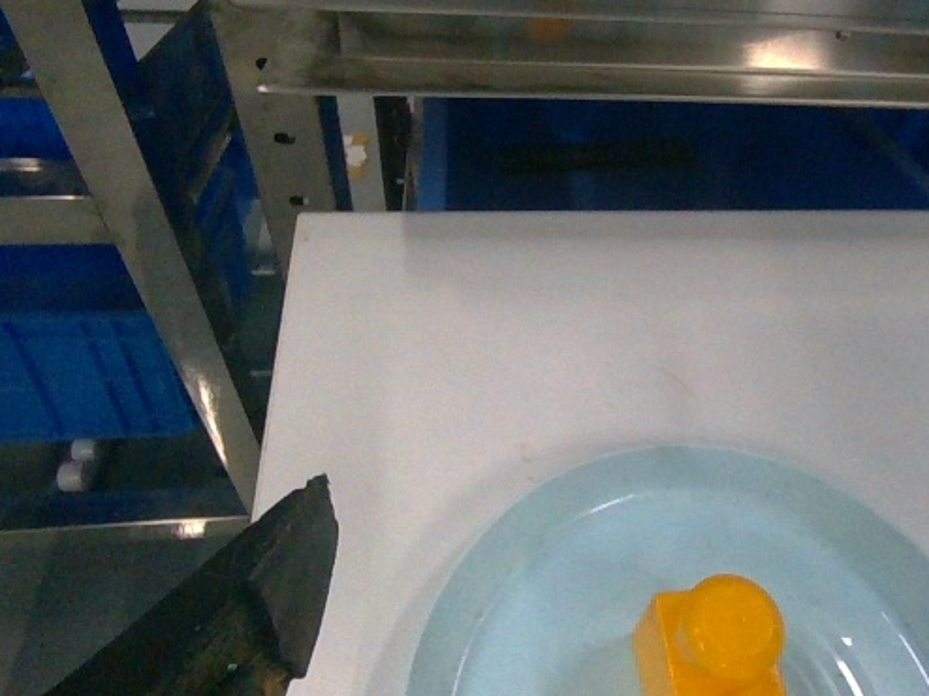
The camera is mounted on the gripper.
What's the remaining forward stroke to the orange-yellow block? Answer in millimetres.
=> 49
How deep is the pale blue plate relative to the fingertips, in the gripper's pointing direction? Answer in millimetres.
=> 69
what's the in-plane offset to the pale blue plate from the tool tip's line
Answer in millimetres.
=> left: 23 and down: 133
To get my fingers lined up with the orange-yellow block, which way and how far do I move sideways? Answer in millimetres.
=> right: 24
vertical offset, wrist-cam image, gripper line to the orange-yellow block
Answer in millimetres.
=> down: 86
